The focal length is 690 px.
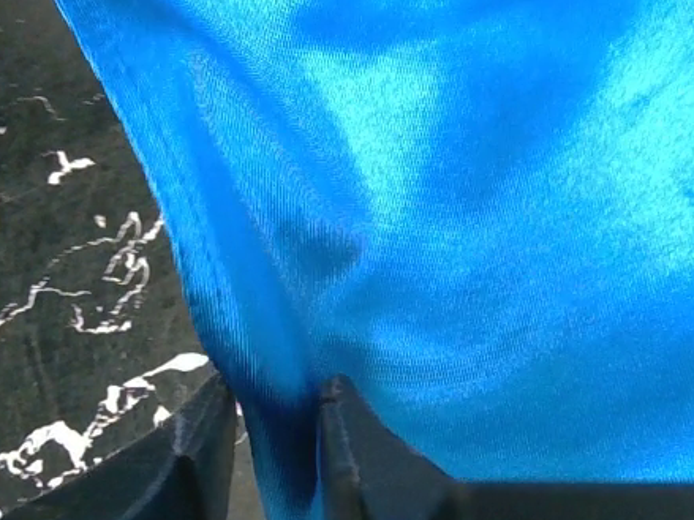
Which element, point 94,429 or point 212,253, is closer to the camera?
point 212,253

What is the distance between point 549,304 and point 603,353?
1.5 centimetres

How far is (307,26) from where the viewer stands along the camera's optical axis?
158 millimetres

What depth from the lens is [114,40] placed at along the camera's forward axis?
15.8 cm

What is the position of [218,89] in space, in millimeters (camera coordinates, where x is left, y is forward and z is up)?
(30, 161, 39)

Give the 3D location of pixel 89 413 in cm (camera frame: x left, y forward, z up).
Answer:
(7.6, 19.6, -4.5)

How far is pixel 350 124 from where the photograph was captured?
15.8cm

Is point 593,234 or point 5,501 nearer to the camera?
point 593,234

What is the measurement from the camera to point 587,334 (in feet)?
0.48

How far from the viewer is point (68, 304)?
19.9 cm

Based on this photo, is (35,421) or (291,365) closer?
(291,365)

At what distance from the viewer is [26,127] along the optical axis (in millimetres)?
205

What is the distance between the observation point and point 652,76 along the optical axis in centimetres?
14.4

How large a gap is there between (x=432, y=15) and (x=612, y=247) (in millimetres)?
63

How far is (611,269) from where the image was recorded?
0.474 feet

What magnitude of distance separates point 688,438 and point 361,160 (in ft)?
0.30

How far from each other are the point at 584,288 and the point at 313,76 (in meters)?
0.08

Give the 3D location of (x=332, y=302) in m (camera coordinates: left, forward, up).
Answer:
(0.003, 0.158, -0.010)

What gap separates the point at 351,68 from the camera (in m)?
0.16

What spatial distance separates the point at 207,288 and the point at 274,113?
0.143 feet

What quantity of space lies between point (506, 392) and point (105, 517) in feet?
0.33
